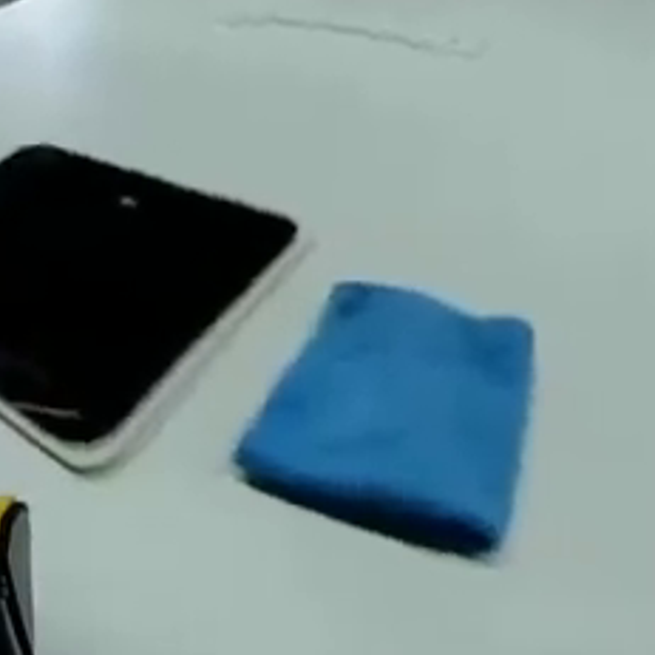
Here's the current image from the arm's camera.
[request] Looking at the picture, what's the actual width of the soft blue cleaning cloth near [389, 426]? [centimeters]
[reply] 8.7 centimeters
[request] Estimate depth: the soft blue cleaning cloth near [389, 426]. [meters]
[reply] 0.194 meters
